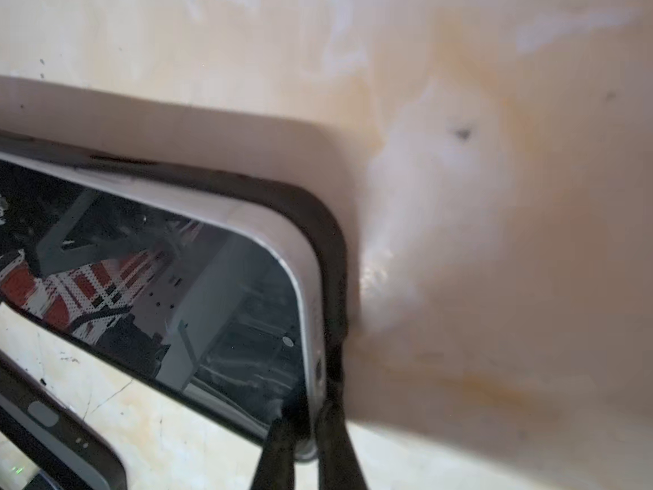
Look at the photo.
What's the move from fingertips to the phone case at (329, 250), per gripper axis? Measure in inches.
right: 0.2, up: 2.2 and back: 0.2
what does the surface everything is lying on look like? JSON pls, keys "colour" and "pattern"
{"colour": "cream", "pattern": "marbled, with a few dark specks"}
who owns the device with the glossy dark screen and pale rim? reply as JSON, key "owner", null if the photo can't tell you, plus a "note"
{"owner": null, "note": "can't tell the owner from the photo"}
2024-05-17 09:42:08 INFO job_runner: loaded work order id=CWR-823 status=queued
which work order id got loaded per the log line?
CWR-823
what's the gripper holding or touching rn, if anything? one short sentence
The dark fingertips are at the corner of the phone-like device and its dark outer edge.
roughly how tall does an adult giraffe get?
about 4.5 to 5.5 m
